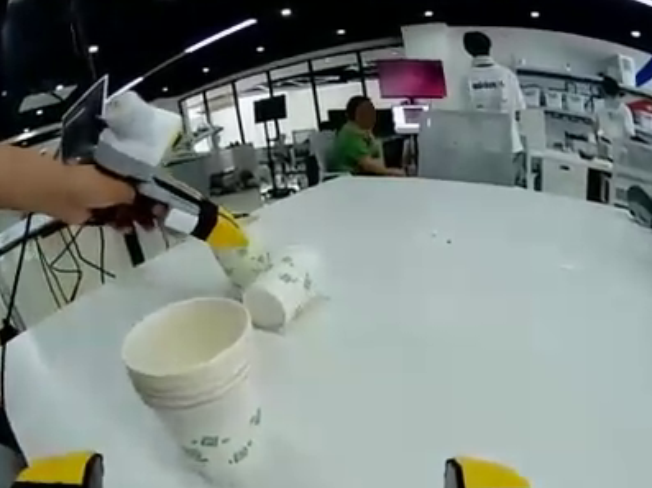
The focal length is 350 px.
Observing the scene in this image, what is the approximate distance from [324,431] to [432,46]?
5.284 meters

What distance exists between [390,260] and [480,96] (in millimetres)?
2110

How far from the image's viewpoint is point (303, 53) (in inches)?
204.85

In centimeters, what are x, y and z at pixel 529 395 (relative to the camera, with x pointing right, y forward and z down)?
(17.4, 23.1, 11.4)

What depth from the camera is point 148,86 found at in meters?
4.988

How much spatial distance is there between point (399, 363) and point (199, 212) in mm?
239

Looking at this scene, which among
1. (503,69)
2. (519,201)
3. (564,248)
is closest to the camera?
(564,248)

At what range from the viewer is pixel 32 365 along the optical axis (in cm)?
30.3

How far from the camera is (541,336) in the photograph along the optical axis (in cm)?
30.2

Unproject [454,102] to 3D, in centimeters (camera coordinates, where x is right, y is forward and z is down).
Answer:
(183.2, 435.5, -200.4)

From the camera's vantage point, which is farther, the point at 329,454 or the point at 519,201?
the point at 519,201

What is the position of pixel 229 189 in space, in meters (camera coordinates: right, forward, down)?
(-1.424, 5.024, -0.837)

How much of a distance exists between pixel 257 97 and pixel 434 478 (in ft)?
19.481

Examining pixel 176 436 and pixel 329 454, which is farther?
pixel 329 454

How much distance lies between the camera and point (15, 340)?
1.193 ft

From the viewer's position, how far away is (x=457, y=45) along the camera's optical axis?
13.535 feet

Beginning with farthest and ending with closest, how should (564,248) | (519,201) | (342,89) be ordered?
(342,89)
(519,201)
(564,248)

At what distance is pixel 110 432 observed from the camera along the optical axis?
21.4 cm

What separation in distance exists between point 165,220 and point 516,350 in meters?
0.358

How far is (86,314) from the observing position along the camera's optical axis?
42.8cm

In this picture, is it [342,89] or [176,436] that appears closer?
[176,436]

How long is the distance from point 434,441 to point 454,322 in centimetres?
15.9

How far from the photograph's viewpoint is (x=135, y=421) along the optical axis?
22.9 cm
